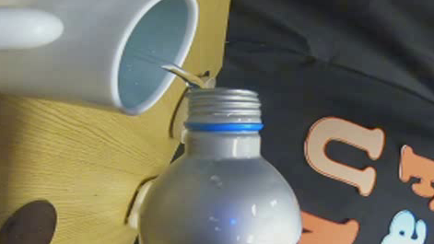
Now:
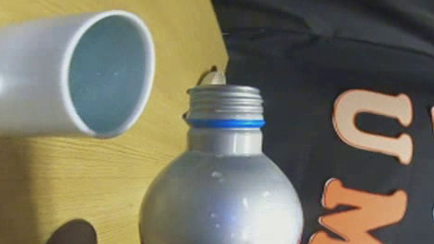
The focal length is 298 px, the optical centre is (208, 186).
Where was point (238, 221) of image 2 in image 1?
moved
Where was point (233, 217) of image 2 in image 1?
moved
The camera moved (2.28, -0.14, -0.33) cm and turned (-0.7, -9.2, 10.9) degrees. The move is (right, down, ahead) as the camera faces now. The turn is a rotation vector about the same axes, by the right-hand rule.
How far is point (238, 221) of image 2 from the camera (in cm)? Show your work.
Same point in image 1: it moved, so can't triangulate
Depth by eye ≈ 9.5 cm
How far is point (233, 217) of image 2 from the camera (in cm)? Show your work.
Same point in image 1: it moved, so can't triangulate
Depth by eye ≈ 9.5 cm
